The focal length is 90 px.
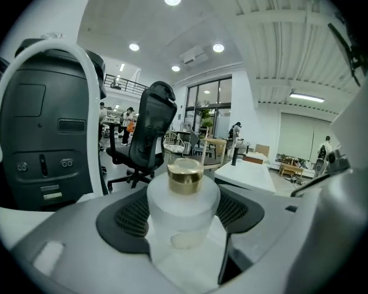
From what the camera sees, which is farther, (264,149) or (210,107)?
(210,107)

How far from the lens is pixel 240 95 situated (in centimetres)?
367.1

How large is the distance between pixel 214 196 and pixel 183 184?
0.109ft

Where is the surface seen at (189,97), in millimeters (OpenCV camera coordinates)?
(413, -3639, 5995)

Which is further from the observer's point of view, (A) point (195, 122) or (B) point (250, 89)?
(A) point (195, 122)

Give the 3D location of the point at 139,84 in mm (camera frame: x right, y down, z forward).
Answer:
(-2703, -3702, 4393)

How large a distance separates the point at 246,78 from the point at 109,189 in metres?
6.16

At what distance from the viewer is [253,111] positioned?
343.9 centimetres

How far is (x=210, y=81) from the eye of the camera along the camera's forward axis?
15.912 feet

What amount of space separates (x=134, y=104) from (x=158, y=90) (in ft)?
17.14

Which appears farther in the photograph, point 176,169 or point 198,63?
point 198,63

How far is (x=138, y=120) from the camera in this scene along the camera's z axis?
61.4 cm

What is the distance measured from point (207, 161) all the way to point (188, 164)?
3.299 feet

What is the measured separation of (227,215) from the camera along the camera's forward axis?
0.07m

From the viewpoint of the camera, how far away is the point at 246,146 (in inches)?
139.10

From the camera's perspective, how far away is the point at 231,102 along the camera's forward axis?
13.042ft

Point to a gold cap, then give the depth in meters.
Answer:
(184,175), 0.060 meters

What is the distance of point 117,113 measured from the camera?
418.9 cm

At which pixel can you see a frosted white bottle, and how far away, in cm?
(183,214), 5.9 cm
